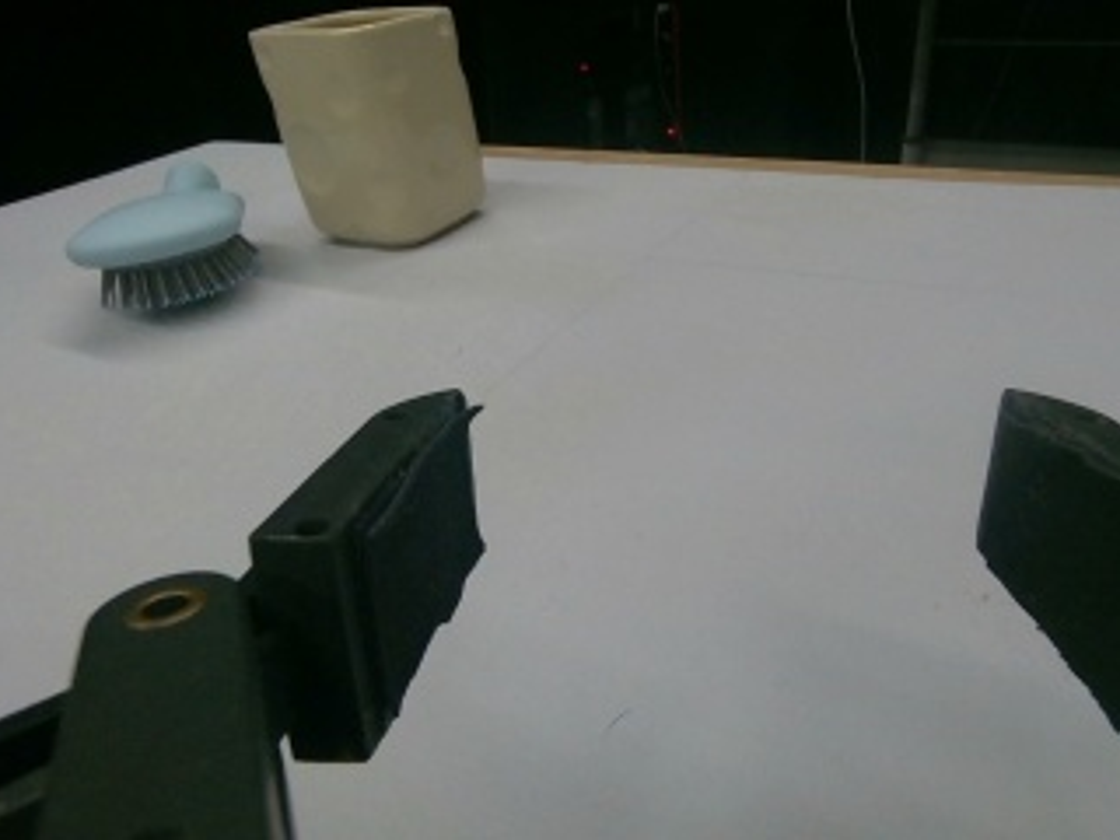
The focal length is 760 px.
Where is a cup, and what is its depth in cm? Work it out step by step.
Position in the image: (362, 68)
Edge pixels: (286, 146), (471, 107)
Apparent span = √((471 - 286)² + (146 - 107)²) = 189 px
Actual span ≈ 9.6 cm
Distance from the camera = focal length × actual span / apparent span = 760 × 9.6 / 189 = 38.6 cm
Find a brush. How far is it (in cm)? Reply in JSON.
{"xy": [169, 253], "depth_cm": 32.7}
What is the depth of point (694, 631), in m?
0.177
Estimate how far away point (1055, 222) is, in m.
0.372
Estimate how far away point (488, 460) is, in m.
0.239
